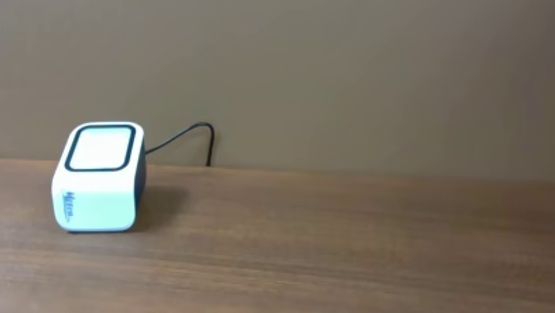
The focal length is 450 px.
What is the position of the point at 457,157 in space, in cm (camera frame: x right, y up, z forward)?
(23.4, -0.2, 61.8)

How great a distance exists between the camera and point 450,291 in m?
0.404

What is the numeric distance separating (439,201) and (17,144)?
23.80 inches

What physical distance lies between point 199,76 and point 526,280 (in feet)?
1.406

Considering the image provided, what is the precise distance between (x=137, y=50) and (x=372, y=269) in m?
0.399

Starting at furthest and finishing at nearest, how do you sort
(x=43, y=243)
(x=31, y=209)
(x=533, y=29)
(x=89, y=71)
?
1. (x=89, y=71)
2. (x=533, y=29)
3. (x=31, y=209)
4. (x=43, y=243)

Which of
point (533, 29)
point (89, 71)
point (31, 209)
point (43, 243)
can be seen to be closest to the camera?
point (43, 243)

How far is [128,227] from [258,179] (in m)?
0.197

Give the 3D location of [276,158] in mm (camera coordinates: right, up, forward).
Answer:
(-4, -4, 635)

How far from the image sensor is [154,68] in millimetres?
592

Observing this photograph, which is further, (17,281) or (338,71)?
(338,71)

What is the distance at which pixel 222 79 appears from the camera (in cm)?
59.3

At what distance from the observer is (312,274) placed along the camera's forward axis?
418mm

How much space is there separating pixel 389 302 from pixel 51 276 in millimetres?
308

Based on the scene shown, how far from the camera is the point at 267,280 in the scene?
1.338 feet

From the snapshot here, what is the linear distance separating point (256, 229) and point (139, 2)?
31.9 cm

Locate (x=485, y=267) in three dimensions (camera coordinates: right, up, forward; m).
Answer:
(0.195, -0.106, 0.439)

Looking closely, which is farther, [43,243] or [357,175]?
[357,175]

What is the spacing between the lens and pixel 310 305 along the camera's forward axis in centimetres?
37.8

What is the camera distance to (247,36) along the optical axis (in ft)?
1.868

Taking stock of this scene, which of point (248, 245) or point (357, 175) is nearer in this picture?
point (248, 245)

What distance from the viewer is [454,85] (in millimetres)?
580

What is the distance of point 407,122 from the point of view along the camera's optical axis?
0.602 meters
